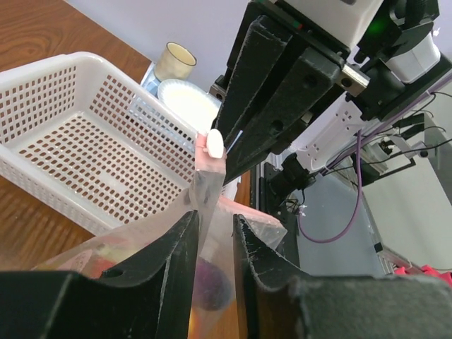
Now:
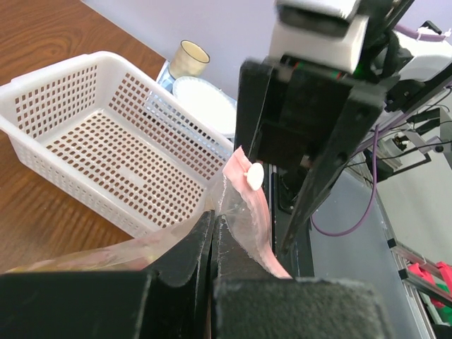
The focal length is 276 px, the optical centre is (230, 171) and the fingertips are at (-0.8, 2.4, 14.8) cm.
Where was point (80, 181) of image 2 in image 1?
[54, 189]
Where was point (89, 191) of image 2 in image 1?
[64, 199]
